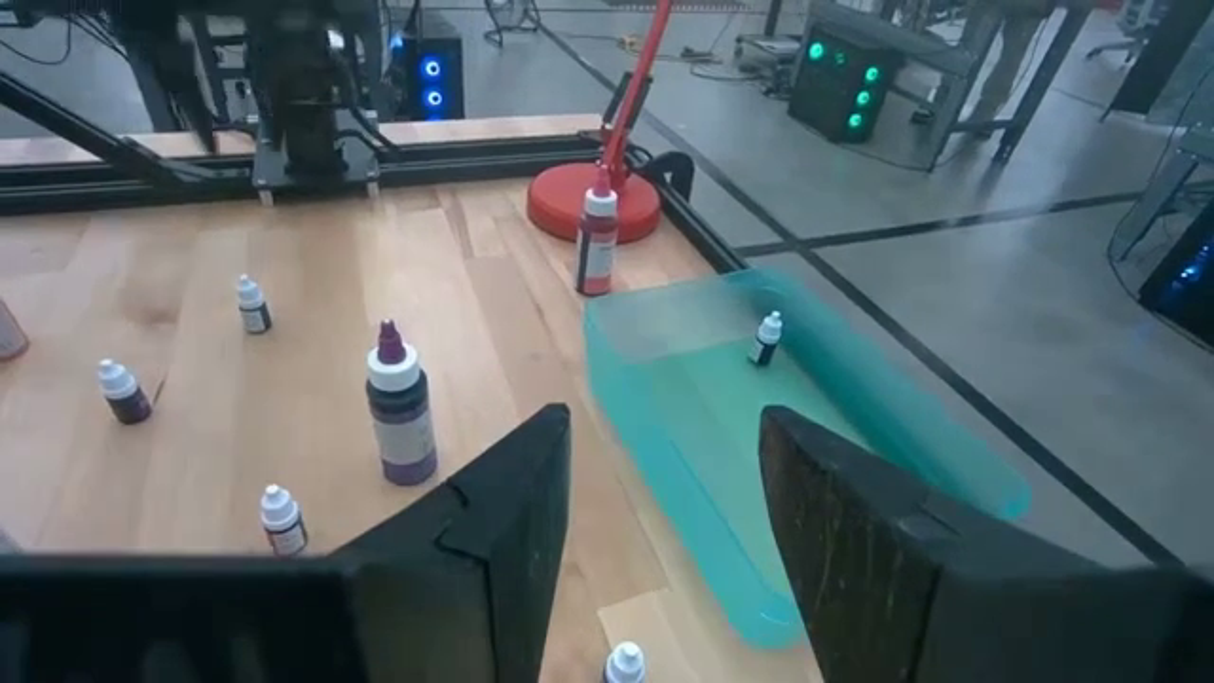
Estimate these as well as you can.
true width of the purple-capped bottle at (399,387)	0.032 m.
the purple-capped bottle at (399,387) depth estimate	0.344 m.
